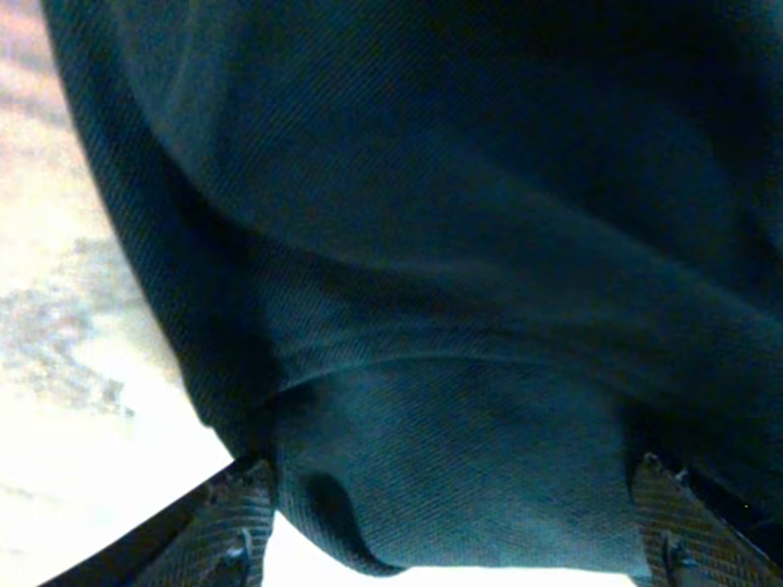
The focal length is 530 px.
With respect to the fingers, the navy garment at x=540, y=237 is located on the right.
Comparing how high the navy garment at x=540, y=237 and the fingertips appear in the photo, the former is higher.
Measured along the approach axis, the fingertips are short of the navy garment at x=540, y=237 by 2.0 cm.
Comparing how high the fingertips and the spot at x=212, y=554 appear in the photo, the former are higher.
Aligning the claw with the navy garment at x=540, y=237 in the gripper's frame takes 1.6 cm right and 3.9 cm up.
